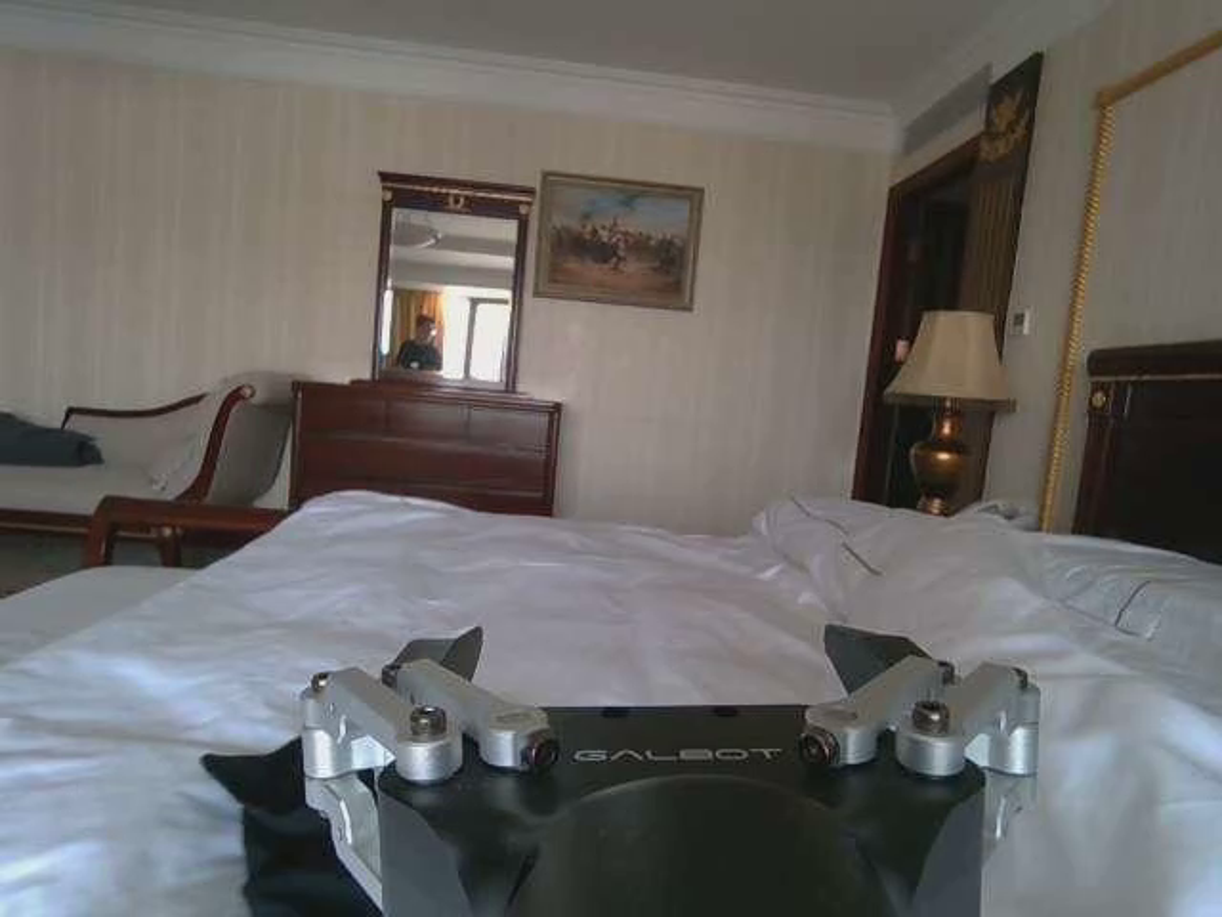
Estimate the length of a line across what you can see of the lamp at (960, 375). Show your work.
True size ≈ 57.2 cm
Edges: (912, 471), (990, 316)
Apparent size = sqrt((990 - 912)^2 + (471 - 316)^2) = 174 px
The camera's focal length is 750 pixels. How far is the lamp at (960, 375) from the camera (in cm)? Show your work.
Depth = focal length * true size / apparent size = 750 * 57.2 / 174 = 246.6 cm
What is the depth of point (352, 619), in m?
0.934
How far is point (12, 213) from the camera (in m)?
3.430
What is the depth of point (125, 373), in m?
3.539
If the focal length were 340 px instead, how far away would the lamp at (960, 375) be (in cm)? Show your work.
Depth = focal length * true size / apparent size = 340 * 57.2 / 174 = 111.8 cm
